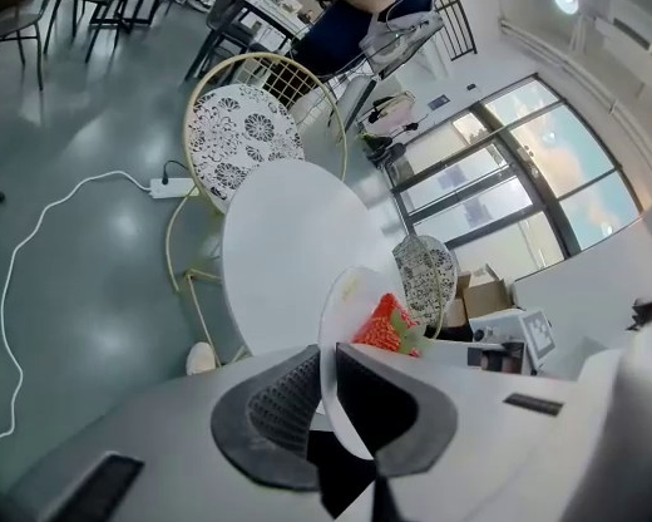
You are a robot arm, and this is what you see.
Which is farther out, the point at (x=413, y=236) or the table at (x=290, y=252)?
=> the point at (x=413, y=236)
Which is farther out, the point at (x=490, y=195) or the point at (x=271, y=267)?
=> the point at (x=490, y=195)
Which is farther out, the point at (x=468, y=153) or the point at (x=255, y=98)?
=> the point at (x=468, y=153)
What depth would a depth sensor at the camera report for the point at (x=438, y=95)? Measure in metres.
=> Close to 3.01 metres.
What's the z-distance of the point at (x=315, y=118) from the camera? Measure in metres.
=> Looks like 2.73 metres.
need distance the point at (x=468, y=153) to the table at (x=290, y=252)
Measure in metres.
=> Roughly 4.47 metres.
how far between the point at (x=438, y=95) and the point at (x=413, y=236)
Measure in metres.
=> ~4.68 metres
